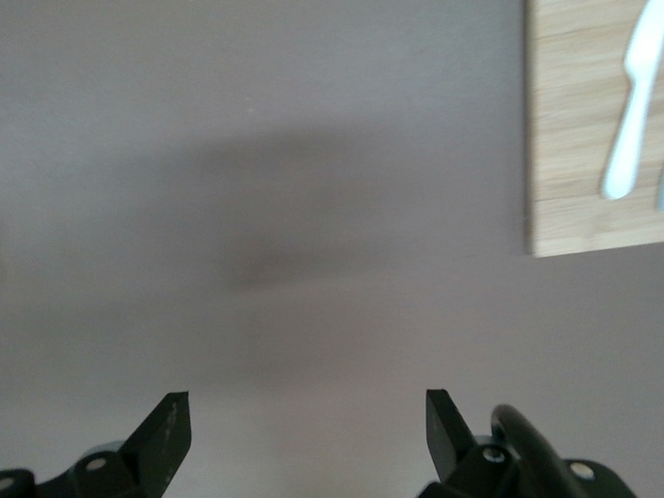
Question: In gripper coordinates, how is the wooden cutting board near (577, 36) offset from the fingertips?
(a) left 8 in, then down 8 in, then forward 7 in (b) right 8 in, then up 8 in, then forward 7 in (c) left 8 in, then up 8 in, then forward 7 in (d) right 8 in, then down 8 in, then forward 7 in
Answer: b

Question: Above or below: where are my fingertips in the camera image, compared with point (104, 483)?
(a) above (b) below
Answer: a

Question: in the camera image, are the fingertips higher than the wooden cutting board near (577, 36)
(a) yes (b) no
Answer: b

